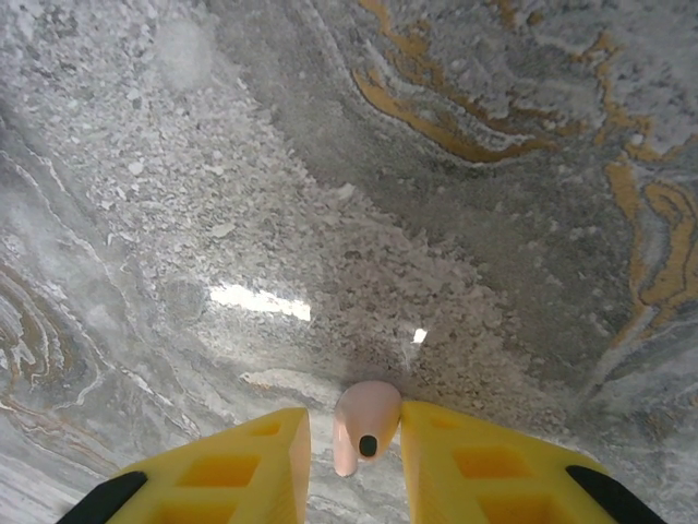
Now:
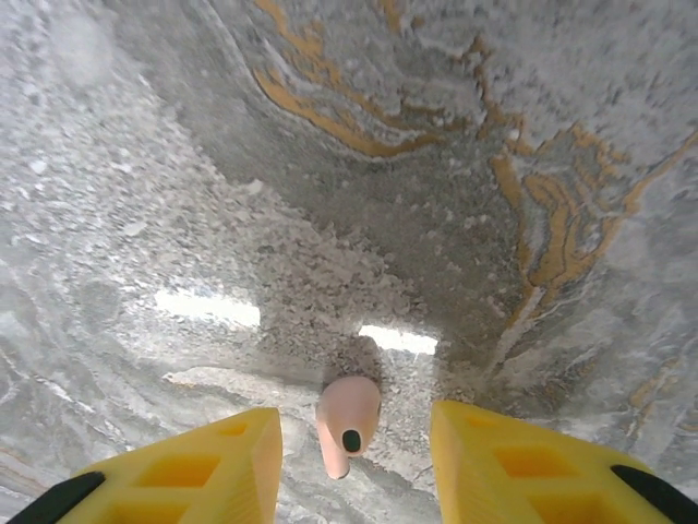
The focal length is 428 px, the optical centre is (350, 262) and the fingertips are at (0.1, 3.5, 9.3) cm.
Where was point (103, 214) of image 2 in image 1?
[193, 215]
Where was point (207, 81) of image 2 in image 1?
[305, 83]
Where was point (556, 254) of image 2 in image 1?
[675, 272]
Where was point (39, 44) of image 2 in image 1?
[145, 50]
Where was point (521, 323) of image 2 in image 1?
[627, 344]
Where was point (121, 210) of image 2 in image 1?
[211, 211]
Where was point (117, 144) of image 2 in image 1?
[211, 147]
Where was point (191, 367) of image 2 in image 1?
[268, 368]
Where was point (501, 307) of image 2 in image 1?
[604, 325]
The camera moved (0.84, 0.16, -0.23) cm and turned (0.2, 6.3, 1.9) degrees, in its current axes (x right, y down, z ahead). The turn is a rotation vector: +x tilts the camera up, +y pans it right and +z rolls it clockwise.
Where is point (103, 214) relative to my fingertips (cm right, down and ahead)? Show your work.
Match in image 1: (193, 215)
Lens distortion: small
Without the rotation = (193, 215) rotated by (-0.2, -6.3, -1.9) degrees = (136, 221)
Disparity in x = 136 − 103 = 33 px
Pixels from centre = 136 − 350 = -214 px
Depth = (focal length × move right − pixels from centre × move ahead) ÷ disparity = (428 × 0.84 − (-214) × (-0.23)) ÷ 33 = (359.52 − 49.22) ÷ 33 = 310.3 ÷ 33 = 9.4 cm
Right of the camera = (x − centre x) × depth ÷ focal length = (103 − 350) × 9.4 ÷ 428 = -5.4 cm
Down from the camera = (y − centre y) × depth ÷ focal length = (214 − 262) × 9.4 ÷ 428 = -1.1 cm
From the fingertips = (right, down, depth) − fingertips = (-5.4, -1.1, 9.4) − (0.1, 3.5, 9.3) = (-5.5, -4.6, 0.1) cm
Is that point where the fingertips would close? no
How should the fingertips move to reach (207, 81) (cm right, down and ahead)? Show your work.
Match in image 1: (305, 83)
Lens distortion: small
Without the rotation = (305, 83) rotated by (-0.2, -6.3, -1.9) degrees = (251, 84)
Disparity in x = 251 − 207 = 44 px
Pixels from centre = 251 − 350 = -99 px
Depth = (focal length × move right − pixels from centre × move ahead) ÷ disparity = (428 × 0.84 − (-99) × (-0.23)) ÷ 44 = (359.52 − 22.77) ÷ 44 = 336.75 ÷ 44 = 7.7 cm
Right of the camera = (x − centre x) × depth ÷ focal length = (207 − 350) × 7.7 ÷ 428 = -2.6 cm
Down from the camera = (y − centre y) × depth ÷ focal length = (81 − 262) × 7.7 ÷ 428 = -3.3 cm
From the fingertips = (right, down, depth) − fingertips = (-2.6, -3.3, 7.7) − (0.1, 3.5, 9.3) = (-2.7, -6.8, -1.6) cm
Is that point where the fingertips would close? no
